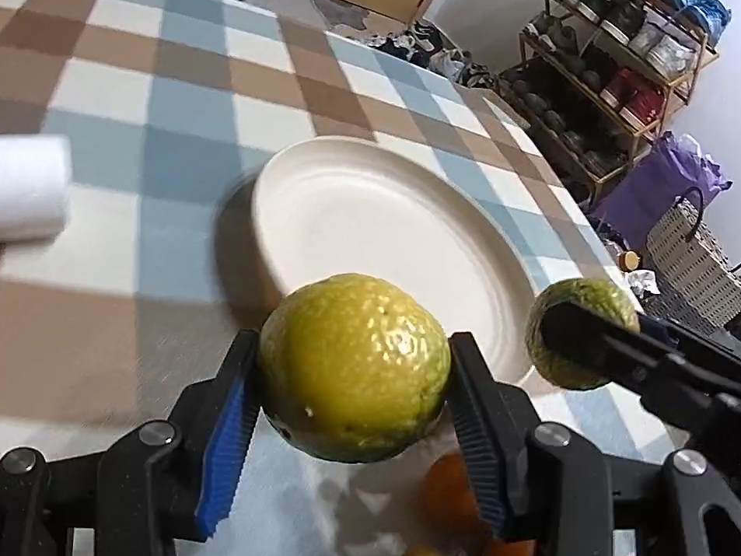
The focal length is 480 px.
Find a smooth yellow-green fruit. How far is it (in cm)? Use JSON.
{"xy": [351, 357], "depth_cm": 9.8}
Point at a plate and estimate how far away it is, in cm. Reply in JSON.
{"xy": [334, 206], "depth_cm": 30.5}
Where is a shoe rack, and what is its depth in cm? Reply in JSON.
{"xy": [676, 87], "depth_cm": 132.8}
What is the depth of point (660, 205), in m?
1.247
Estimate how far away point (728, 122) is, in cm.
129.5
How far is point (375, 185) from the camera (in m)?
0.341
